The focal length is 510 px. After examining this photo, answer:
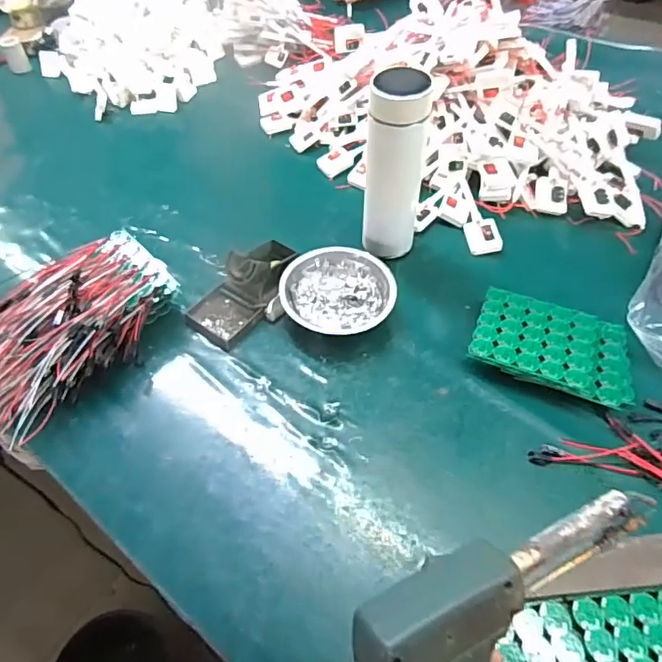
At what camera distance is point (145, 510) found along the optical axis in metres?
0.465

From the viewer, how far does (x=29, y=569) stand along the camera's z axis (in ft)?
3.525

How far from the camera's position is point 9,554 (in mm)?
1086

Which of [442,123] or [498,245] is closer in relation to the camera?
[498,245]

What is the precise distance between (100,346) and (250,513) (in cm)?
22.6

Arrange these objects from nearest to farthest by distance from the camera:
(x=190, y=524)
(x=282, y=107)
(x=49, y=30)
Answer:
(x=190, y=524)
(x=282, y=107)
(x=49, y=30)

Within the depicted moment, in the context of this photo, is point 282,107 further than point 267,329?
Yes

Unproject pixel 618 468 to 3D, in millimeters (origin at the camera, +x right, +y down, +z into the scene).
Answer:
(254, 119, 504)

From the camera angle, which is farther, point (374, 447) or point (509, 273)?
point (509, 273)

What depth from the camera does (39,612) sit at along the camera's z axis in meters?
1.054

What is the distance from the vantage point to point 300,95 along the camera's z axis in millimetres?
820

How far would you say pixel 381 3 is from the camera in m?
1.238

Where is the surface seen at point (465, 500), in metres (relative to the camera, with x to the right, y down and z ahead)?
(0.115, 0.146, 0.483)

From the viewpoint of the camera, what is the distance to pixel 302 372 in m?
0.556

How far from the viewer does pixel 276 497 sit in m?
0.479

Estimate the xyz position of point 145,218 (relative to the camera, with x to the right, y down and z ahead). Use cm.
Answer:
(-27.3, -16.5, 71.0)

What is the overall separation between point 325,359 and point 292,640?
254mm

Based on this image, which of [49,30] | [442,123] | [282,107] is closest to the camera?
[442,123]

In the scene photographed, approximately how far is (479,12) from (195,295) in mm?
664

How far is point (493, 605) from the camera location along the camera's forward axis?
0.858 feet

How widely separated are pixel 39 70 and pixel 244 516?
105.5 centimetres

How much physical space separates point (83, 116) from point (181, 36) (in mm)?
297

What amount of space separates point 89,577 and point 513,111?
45.30 inches
